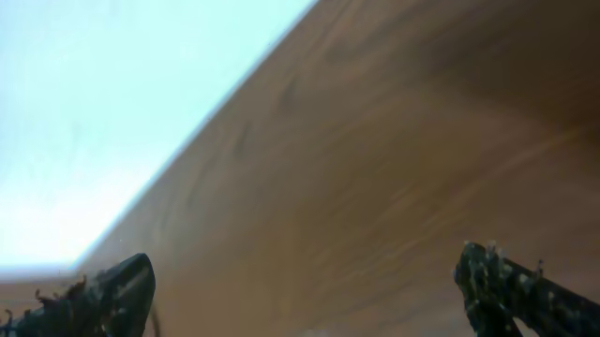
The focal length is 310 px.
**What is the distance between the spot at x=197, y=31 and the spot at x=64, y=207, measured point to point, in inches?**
The distance of the spot at x=197, y=31 from the spot at x=64, y=207 is about 20.5 inches.

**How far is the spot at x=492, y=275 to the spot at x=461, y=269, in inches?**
A string stretched from the spot at x=492, y=275 to the spot at x=461, y=269 would measure 0.6 inches.

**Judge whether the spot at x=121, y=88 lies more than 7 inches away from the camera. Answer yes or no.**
yes

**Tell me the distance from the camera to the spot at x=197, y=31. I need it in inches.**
From the viewpoint of this photo, the spot at x=197, y=31 is 12.6 inches away.

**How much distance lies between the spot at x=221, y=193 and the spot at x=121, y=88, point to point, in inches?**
The segment joining the spot at x=221, y=193 and the spot at x=121, y=88 has a length of 6.9 inches.

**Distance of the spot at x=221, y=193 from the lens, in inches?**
The distance from the camera to the spot at x=221, y=193 is 15.1 inches.

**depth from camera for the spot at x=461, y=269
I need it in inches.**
The z-distance from the camera to the spot at x=461, y=269 is 3.7 inches.

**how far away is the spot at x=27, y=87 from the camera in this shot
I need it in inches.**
The distance between the lens and the spot at x=27, y=87 is 13.3 inches.

